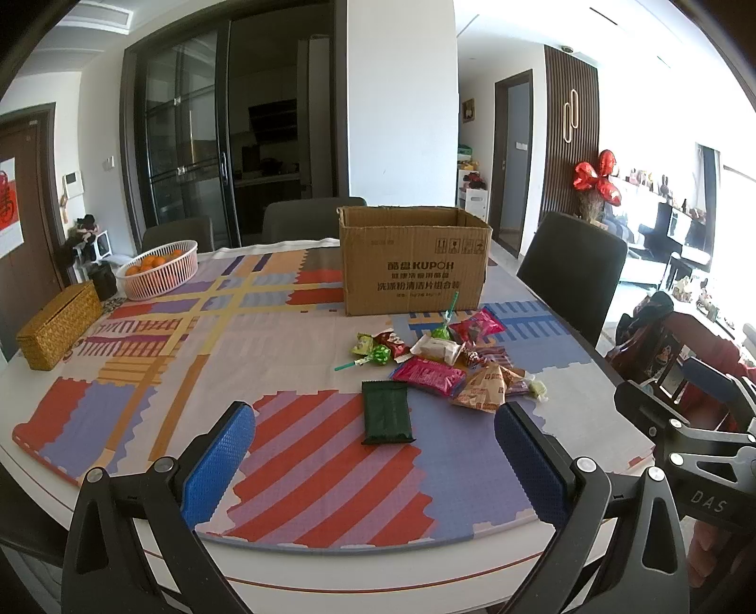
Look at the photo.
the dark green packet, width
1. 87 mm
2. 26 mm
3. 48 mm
3. 48 mm
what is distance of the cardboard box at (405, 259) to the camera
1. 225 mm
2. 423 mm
2. 423 mm
